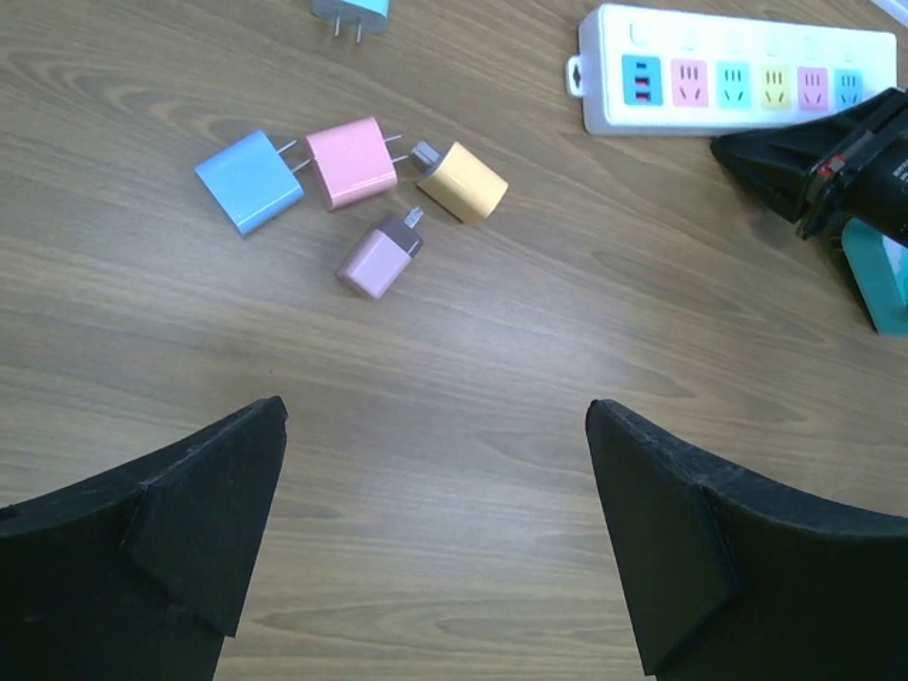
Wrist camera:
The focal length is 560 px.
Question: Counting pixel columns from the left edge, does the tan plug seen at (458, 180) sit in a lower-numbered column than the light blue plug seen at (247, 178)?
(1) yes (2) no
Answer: 2

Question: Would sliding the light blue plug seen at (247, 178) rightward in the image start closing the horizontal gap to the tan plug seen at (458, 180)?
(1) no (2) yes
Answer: 2

